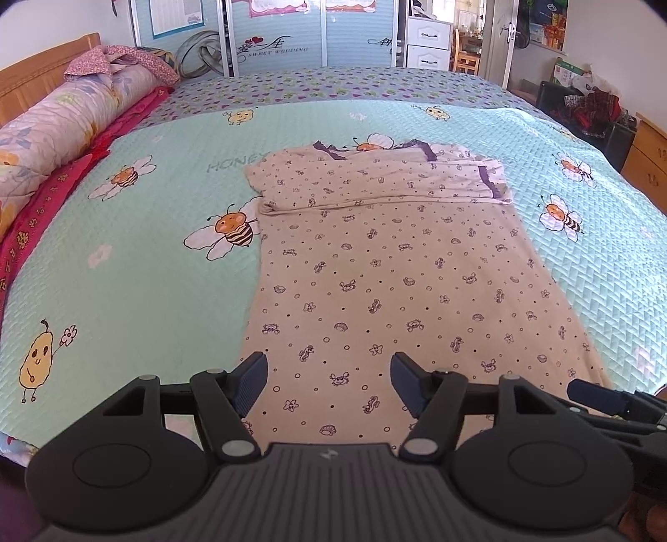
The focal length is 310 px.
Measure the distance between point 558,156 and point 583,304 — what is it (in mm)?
576

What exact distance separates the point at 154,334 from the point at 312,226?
0.243m

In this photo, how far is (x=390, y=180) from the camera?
0.485m

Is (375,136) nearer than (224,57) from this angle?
Yes

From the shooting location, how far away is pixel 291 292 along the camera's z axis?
34.0 cm

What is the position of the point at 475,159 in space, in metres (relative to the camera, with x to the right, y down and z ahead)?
(0.297, -0.248, 0.546)

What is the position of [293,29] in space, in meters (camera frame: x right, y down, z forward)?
(-0.257, -1.817, 1.679)

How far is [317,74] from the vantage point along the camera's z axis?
44.57 inches

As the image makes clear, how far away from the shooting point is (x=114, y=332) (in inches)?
12.06

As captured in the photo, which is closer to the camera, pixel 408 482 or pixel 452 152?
pixel 408 482

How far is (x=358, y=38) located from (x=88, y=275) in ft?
7.748

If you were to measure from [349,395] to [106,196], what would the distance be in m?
0.622

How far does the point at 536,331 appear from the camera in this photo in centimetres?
28.9

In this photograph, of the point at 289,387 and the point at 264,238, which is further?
the point at 264,238

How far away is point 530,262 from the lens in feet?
1.187

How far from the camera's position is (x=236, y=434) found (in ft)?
0.210

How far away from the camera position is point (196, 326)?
31.4 cm

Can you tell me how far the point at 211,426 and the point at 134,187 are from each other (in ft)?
2.086

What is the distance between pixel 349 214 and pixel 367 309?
16.0cm

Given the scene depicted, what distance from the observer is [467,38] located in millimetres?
3473

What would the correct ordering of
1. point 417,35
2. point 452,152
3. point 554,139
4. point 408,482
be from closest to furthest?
1. point 408,482
2. point 452,152
3. point 554,139
4. point 417,35

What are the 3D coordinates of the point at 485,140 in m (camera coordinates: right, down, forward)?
(0.394, -0.357, 0.651)

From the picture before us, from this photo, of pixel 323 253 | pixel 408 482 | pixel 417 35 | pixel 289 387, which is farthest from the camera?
pixel 417 35
